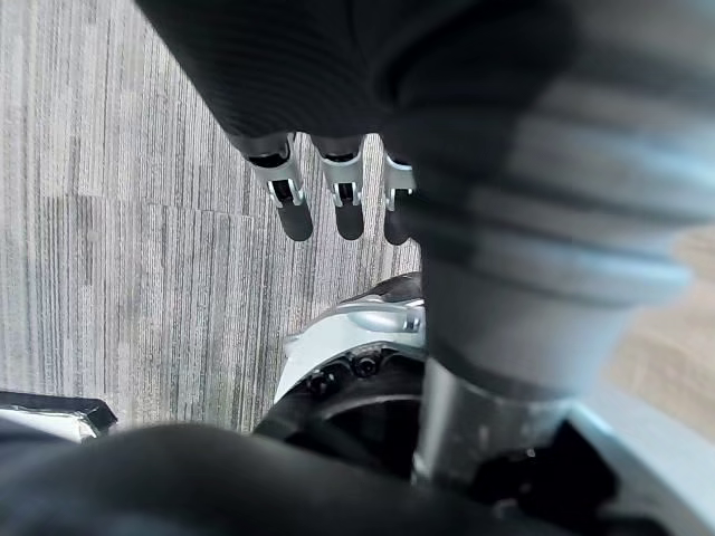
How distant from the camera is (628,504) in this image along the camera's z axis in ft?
0.207

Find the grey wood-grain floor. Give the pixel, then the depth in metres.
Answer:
[135, 223], 0.557 metres

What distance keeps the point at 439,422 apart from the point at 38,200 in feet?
2.431

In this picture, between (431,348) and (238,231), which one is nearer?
(431,348)

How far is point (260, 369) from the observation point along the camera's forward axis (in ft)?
1.994

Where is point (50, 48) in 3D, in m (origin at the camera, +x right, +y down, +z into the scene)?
(-0.484, -0.352, 0.506)

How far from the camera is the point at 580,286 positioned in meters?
0.053

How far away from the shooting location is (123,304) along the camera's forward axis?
0.578 m

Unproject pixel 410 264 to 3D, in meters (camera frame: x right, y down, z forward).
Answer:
(0.076, -0.025, 0.590)

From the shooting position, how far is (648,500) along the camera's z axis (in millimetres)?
62

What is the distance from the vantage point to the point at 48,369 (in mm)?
589

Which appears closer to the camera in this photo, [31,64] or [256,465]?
[256,465]

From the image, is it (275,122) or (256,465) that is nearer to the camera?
(256,465)

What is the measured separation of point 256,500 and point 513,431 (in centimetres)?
4.9

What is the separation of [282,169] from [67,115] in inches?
24.41

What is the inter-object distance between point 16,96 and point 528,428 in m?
0.796

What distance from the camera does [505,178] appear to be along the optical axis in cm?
5.1

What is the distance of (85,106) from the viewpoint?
1.717 feet
